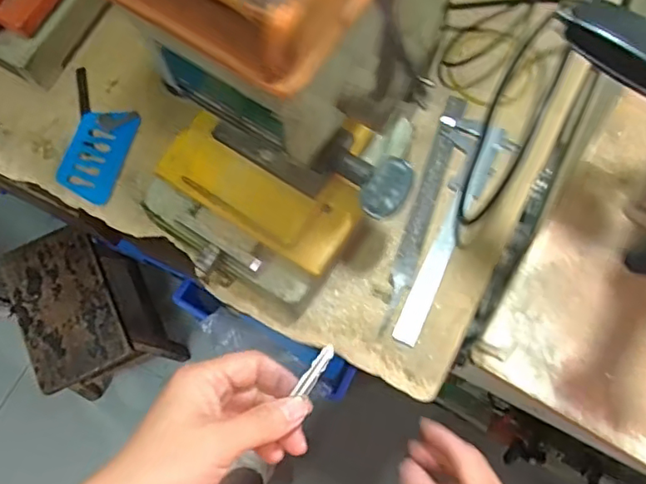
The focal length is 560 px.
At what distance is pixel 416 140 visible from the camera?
54.5cm

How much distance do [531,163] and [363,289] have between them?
0.670 ft

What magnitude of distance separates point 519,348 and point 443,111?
0.914 ft

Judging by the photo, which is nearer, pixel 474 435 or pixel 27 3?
pixel 27 3

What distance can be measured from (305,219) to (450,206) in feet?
0.51

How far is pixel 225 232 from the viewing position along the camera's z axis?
1.474 feet

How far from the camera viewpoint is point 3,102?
1.837ft

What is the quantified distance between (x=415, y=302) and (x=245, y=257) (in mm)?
157

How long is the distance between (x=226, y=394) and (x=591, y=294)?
23.8 centimetres

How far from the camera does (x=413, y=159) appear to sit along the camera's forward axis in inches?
21.31

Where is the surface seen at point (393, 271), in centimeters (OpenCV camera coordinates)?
(6.4, 2.7, 50.7)

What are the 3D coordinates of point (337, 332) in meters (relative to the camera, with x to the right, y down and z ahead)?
(0.013, 0.080, 0.494)

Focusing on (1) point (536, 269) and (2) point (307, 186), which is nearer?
(1) point (536, 269)

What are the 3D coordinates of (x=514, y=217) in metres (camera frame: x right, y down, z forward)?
(0.178, -0.023, 0.522)

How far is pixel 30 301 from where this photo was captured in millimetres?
997

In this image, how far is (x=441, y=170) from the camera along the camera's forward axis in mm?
537

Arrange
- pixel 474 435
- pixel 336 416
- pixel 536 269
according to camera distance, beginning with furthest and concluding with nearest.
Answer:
1. pixel 336 416
2. pixel 474 435
3. pixel 536 269

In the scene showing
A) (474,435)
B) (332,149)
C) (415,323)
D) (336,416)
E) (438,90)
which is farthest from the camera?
(336,416)

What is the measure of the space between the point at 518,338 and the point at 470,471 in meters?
0.09

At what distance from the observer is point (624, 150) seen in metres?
0.38

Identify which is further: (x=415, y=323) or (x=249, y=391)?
(x=415, y=323)

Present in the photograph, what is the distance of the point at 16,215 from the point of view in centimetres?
152.8

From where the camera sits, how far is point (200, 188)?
0.44 meters
